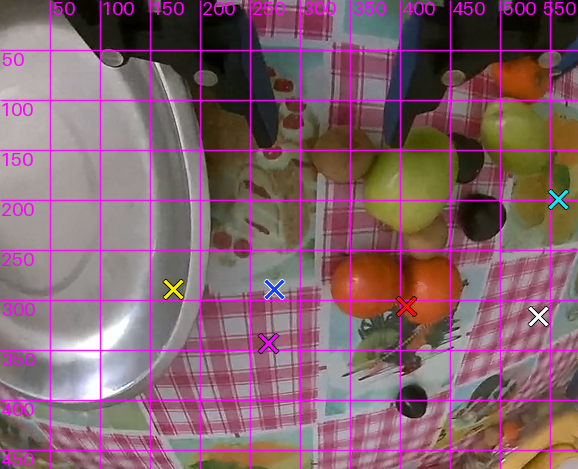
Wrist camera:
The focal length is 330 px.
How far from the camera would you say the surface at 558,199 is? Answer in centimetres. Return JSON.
{"answer_cm": 18.7}

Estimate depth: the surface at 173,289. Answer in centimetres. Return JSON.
{"answer_cm": 13.5}

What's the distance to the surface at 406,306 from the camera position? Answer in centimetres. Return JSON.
{"answer_cm": 16.1}

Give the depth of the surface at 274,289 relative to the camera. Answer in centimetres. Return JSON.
{"answer_cm": 17.1}

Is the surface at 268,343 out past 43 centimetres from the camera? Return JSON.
{"answer": false}

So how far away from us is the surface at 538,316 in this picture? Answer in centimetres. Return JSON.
{"answer_cm": 23.2}

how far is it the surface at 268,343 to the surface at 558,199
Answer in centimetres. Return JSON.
{"answer_cm": 23.7}

